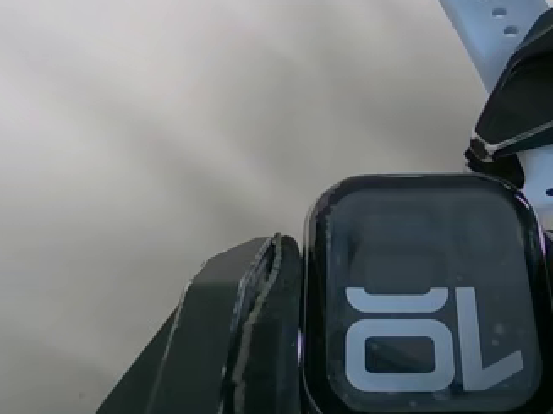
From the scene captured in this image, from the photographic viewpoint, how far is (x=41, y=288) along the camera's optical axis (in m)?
0.140

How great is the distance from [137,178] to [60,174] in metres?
0.018

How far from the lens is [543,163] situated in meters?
0.105

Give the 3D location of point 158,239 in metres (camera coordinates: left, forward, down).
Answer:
(0.027, 0.158, 0.007)

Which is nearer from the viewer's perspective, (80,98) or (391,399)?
(391,399)

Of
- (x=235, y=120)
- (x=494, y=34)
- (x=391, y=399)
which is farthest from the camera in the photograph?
(x=235, y=120)

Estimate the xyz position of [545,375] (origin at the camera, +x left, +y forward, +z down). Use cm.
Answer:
(-3.4, 8.0, 2.1)

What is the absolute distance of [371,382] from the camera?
82 millimetres

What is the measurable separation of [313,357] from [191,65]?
117 millimetres

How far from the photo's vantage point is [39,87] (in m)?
0.159

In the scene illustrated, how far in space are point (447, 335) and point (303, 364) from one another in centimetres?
1.9

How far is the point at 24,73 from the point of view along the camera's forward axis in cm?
15.8

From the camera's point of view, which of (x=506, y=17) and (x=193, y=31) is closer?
(x=506, y=17)

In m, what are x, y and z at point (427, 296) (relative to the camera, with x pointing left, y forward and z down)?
(-0.020, 0.088, 0.012)

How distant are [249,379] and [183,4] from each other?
0.147 m

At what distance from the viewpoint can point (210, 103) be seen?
18.2cm

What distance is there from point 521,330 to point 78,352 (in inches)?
3.57

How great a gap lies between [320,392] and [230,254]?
0.073 ft

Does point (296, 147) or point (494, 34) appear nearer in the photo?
point (494, 34)

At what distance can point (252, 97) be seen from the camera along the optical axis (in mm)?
191

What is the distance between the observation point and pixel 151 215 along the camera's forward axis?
16.0 cm

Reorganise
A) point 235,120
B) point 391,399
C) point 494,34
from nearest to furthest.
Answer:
point 391,399, point 494,34, point 235,120

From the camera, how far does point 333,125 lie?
0.202m
